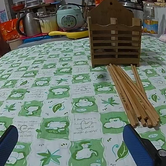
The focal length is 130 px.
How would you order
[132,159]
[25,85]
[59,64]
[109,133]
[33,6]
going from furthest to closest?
1. [33,6]
2. [59,64]
3. [25,85]
4. [109,133]
5. [132,159]

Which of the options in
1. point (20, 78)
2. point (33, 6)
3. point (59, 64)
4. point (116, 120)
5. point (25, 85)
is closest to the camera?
point (116, 120)

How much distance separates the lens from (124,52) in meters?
0.335

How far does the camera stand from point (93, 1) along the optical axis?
6.674 feet

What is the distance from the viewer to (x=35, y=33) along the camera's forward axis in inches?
39.98

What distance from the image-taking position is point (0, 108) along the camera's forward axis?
211 mm

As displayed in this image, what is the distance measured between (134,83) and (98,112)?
11.1cm

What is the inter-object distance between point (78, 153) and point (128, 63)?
299mm

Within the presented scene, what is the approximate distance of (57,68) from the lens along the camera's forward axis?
0.358 m

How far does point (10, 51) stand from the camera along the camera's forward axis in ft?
2.144

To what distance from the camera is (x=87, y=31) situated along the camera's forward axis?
2.402 feet

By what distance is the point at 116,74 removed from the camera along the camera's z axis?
0.295 metres

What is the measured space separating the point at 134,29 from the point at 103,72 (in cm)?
14.5

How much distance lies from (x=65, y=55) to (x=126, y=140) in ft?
1.286

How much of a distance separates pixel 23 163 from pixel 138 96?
0.698 ft

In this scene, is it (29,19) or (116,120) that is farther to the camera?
(29,19)

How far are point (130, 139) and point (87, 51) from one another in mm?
415

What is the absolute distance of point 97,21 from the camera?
346 mm

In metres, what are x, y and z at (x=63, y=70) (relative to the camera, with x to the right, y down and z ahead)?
(-0.052, -0.035, 0.347)

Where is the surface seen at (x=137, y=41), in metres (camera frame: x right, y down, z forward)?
(0.149, -0.114, 0.320)

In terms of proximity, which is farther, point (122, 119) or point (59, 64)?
point (59, 64)

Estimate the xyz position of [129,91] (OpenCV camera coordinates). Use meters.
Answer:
(0.089, 0.015, 0.237)

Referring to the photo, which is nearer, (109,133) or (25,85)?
(109,133)
